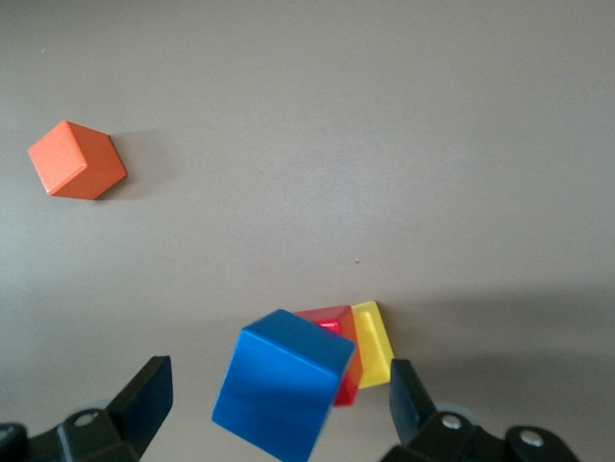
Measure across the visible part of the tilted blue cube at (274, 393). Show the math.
Actual size ≈ 6.5 cm
Edges: (252, 444), (307, 321)
Size in the image = √((307 - 252)² + (444 - 321)²) = 135 px
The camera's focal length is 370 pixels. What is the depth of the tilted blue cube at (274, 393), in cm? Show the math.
Distance = focal length × actual size / size in the image = 370 × 6.5 / 135 = 17.8 cm
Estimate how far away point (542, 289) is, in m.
0.270
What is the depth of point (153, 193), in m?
0.357
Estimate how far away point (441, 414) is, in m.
0.108
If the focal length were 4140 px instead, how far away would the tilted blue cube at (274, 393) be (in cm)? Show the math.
Distance = focal length × actual size / size in the image = 4140 × 6.5 / 135 = 199.3 cm
